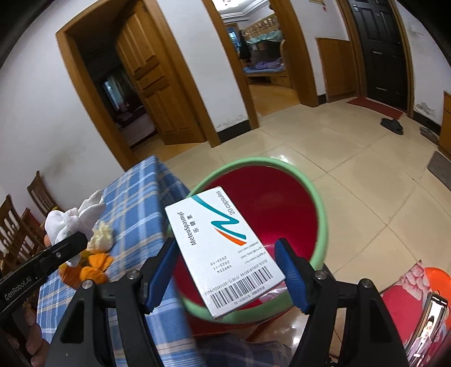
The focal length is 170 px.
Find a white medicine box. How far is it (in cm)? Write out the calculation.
Position in the image: (223, 249)
Edge pixels: (186, 265), (253, 231)
Size in the image = √((253 - 186)² + (265 - 231)²) = 75 px
Physical size ≈ 4.7 cm
Depth = focal length × physical size / size in the image = 170 × 4.7 / 75 = 10.7 cm
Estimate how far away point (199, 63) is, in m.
1.144
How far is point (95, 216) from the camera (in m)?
0.140
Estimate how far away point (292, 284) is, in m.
0.080
